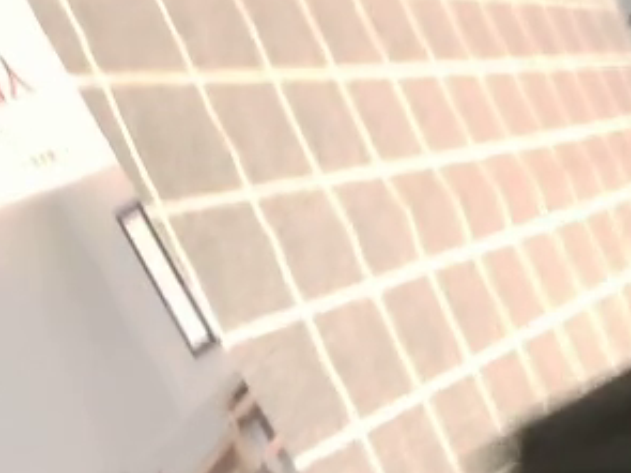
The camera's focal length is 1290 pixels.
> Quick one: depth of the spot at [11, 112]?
374 mm.
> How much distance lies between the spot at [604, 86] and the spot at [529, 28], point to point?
111 mm.
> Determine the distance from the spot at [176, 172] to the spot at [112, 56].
44 mm.
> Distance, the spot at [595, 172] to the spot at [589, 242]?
91 mm.
